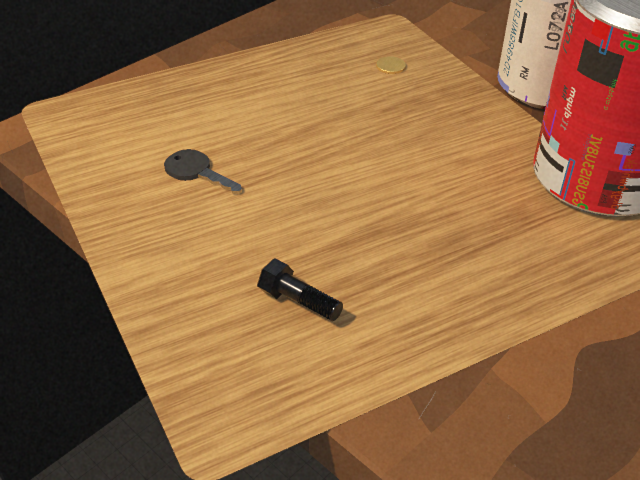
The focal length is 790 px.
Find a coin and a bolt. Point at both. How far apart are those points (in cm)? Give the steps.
Coin: pixel (391, 65), depth ≈ 52.5 cm
Bolt: pixel (296, 290), depth ≈ 36.0 cm
Offset in the image plane ≈ 15.0 cm
Depth offset = 52.5 − 36.0 = 16.5 cm
Straight-line distance = √(offset in the image plane² + depth offset²) = √(15.0² + 16.5²) = 22.3 cm
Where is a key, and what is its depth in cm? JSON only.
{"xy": [197, 168], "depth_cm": 43.9}
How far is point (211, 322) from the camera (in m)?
0.360
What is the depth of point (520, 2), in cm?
45.9
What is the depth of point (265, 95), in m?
0.501
